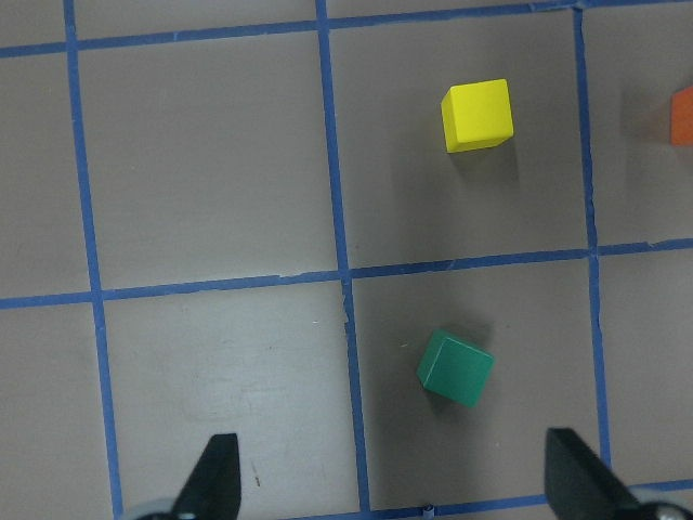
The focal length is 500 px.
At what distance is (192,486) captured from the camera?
0.117 meters

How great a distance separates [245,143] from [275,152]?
0.030 metres

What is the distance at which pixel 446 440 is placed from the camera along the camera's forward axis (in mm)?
490

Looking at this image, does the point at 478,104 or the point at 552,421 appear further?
the point at 552,421

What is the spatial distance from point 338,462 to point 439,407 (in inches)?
4.38

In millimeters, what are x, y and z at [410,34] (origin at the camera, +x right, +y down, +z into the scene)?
(58, -217, 477)

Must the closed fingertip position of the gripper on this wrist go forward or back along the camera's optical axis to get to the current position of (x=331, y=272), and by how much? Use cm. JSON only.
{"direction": "forward", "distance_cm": 32.3}

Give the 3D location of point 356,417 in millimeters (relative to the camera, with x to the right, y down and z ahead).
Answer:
(7, 151, 488)

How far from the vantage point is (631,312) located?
489mm

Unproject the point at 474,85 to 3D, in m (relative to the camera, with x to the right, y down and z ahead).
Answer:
(0.107, -0.152, 0.430)

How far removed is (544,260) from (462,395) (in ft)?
0.509

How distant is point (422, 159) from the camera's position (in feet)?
1.578

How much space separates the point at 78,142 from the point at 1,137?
2.88 inches

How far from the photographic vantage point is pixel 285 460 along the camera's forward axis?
0.489 metres

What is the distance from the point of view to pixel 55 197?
477 millimetres

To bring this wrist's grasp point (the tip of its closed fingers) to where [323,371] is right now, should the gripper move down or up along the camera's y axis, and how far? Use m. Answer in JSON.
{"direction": "down", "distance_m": 0.048}

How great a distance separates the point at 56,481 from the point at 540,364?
48.4cm

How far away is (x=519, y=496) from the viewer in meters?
0.493

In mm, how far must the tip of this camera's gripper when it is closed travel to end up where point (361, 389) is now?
334

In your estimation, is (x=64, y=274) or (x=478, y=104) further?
(x=64, y=274)

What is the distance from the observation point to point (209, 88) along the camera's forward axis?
1.561ft

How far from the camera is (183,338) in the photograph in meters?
0.483

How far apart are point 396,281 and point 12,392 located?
0.386m

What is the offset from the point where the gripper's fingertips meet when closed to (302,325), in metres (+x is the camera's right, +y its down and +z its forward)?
(-0.058, 0.004, 0.324)
